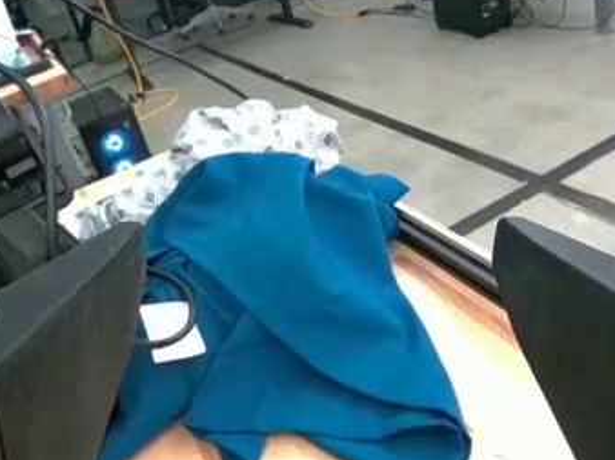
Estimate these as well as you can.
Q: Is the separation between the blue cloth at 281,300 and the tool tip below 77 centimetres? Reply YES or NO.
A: YES
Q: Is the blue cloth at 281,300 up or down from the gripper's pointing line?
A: down
